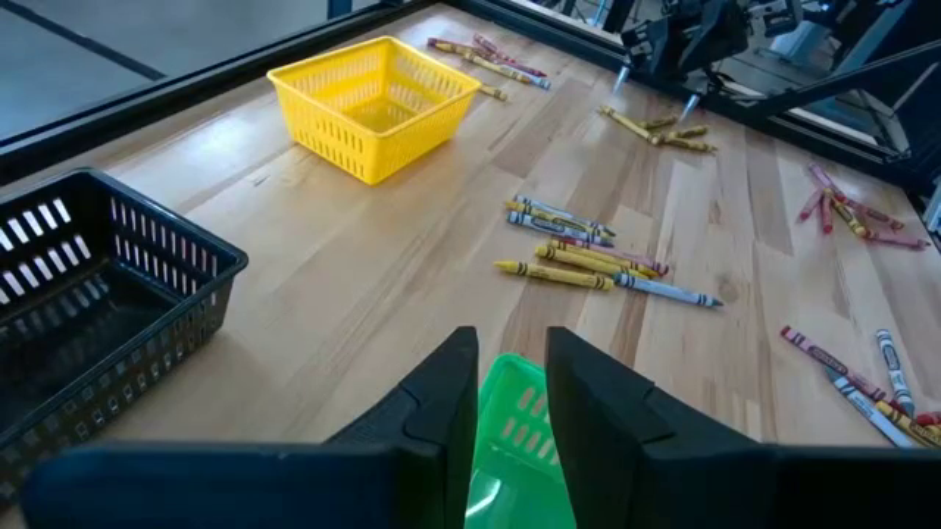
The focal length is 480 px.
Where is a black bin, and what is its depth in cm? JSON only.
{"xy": [119, 274], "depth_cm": 26.9}
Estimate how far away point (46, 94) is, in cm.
172.1
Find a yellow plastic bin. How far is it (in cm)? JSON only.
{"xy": [374, 100], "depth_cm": 46.9}
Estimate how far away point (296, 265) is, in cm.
30.9
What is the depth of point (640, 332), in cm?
34.0
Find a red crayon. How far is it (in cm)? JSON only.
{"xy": [874, 391], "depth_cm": 34.5}
